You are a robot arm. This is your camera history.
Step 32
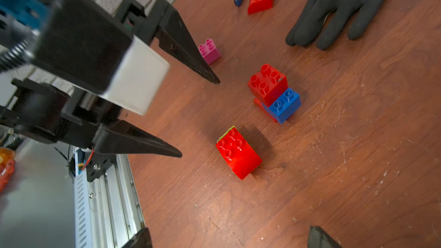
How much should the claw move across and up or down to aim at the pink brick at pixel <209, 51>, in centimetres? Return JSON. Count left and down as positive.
{"left_cm": 4.1, "down_cm": -7.3}

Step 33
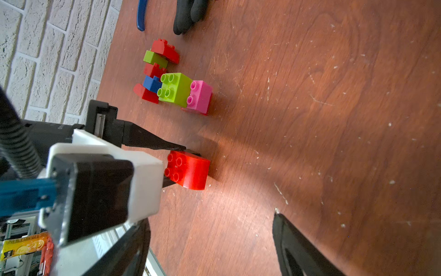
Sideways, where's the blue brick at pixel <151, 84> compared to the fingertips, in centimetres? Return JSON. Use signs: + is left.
{"left_cm": 10.4}

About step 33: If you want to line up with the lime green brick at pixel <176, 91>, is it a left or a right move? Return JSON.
{"value": "left"}

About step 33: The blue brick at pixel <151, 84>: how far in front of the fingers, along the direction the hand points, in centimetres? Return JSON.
{"value_cm": 20.3}

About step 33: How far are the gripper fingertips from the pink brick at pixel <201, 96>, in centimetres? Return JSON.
{"value_cm": 12.3}

